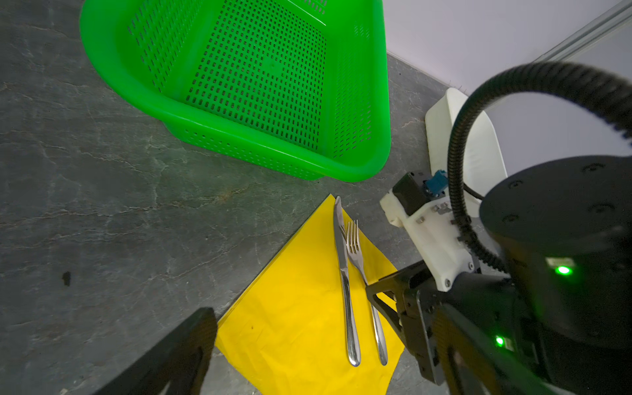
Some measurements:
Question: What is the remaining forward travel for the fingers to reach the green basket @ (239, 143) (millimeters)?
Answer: 111 millimeters

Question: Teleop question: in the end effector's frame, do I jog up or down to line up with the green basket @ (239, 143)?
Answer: up

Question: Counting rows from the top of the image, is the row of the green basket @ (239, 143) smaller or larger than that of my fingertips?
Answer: smaller

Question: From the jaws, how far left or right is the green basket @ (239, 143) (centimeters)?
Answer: 6.0 centimeters to the left

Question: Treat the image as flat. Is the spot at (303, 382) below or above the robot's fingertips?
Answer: below

